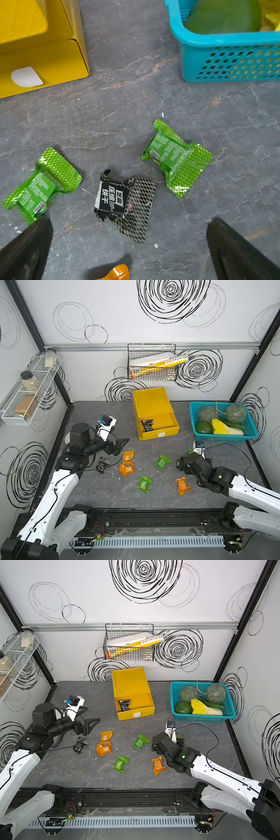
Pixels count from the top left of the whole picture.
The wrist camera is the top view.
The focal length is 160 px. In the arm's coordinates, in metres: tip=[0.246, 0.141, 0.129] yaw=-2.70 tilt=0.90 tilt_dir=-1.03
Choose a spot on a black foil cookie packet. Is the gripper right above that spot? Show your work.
Black foil cookie packet: pixel (122, 202)
Where the gripper would land: (141, 219)
Offset right in the image ≈ -0.023 m
Offset up in the image ≈ 0.017 m
Image right, in the arm's axes = (cos(yaw), sin(yaw)) = (cos(-2.70), sin(-2.70)) = (-0.904, -0.427)
Image up, in the arm's axes = (-sin(yaw), cos(yaw)) = (0.427, -0.904)
Move = offset right × image right + offset up × image up = -0.023 × (-0.904, -0.427) + 0.017 × (0.427, -0.904) = (0.028, -0.006) m
Target = tip + move = (0.246, 0.141) + (0.028, -0.006) = (0.274, 0.135) m
Distance to move = √(0.028² + (-0.006)²) = 0.029 m
Lined up (within 0.02 m)? 0.029 ≥ 0.02, so no
